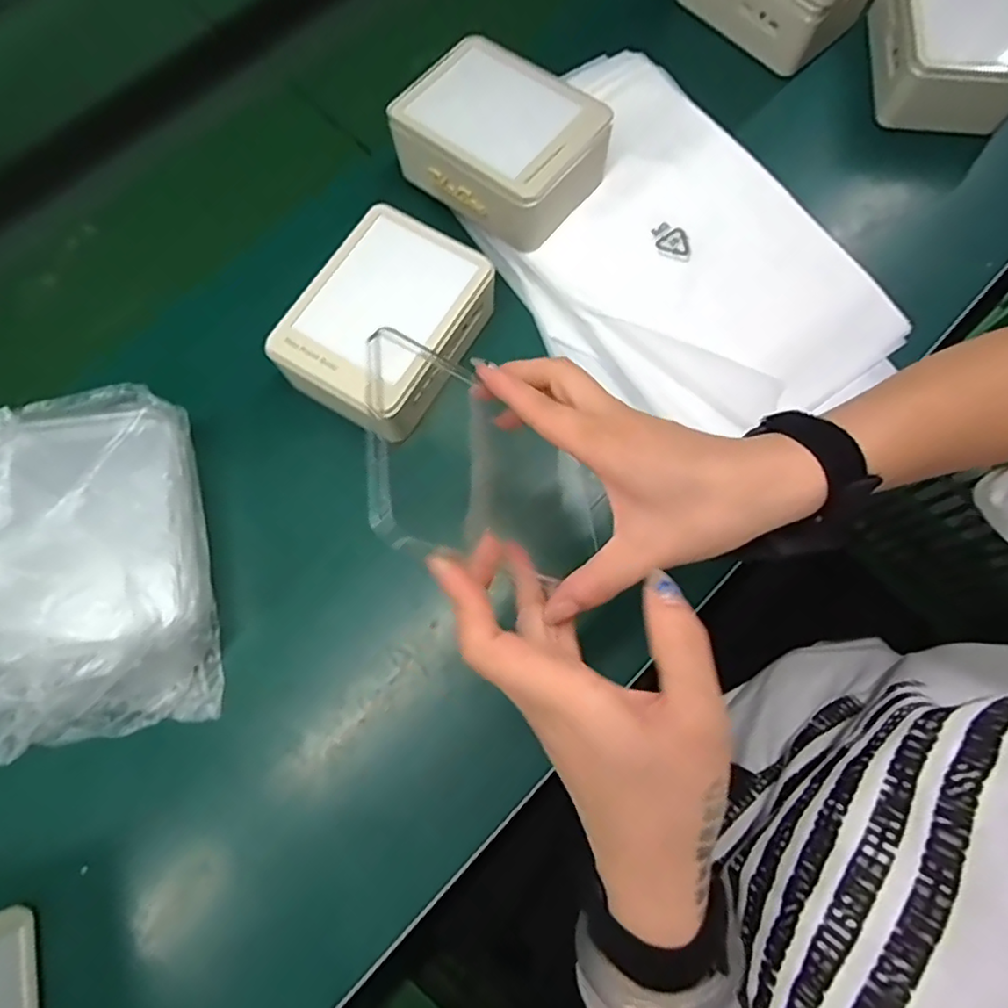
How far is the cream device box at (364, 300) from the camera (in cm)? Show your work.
Endpoints: (451, 237), (319, 403)
Physical size ~ 15.2 cm
Size in the image = sqrt((451 - 319)**2 + (403 - 237)**2) = 212 px
Focal length ~ 610 px
Distance = focal length * physical size / size in the image = 610 * 15.2 / 212 = 43.7 cm
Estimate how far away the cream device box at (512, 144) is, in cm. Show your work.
Endpoints: (413, 82), (591, 194)
Physical size ~ 16.2 cm
Size in the image = sqrt((591 - 413)**2 + (194 - 82)**2) = 210 px
Distance = focal length * physical size / size in the image = 610 * 16.2 / 210 = 47.1 cm
